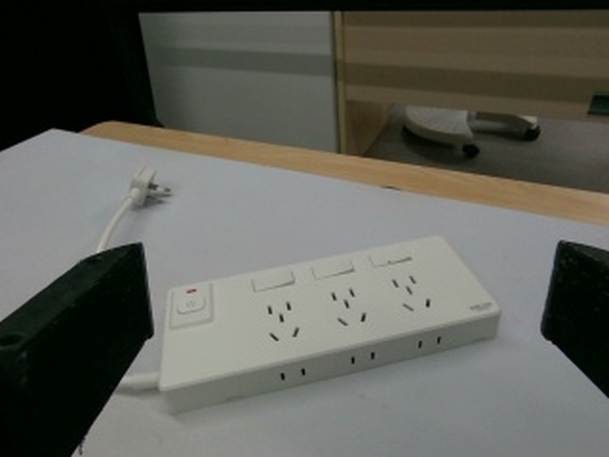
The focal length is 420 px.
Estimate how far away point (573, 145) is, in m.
1.815
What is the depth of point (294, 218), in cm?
40.6
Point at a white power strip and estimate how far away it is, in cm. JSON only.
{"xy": [273, 328], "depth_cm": 26.3}
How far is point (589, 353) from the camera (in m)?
0.083
